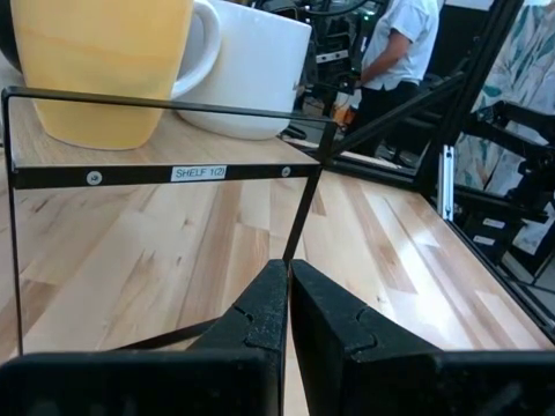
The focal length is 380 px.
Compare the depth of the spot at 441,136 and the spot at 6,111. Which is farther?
the spot at 441,136
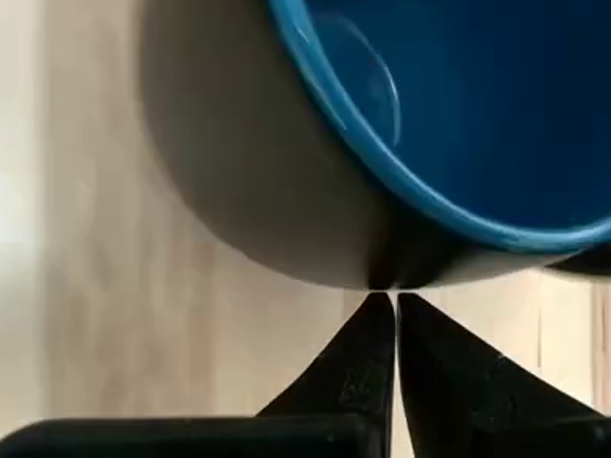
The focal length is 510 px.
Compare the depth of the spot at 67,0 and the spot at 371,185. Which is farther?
the spot at 67,0
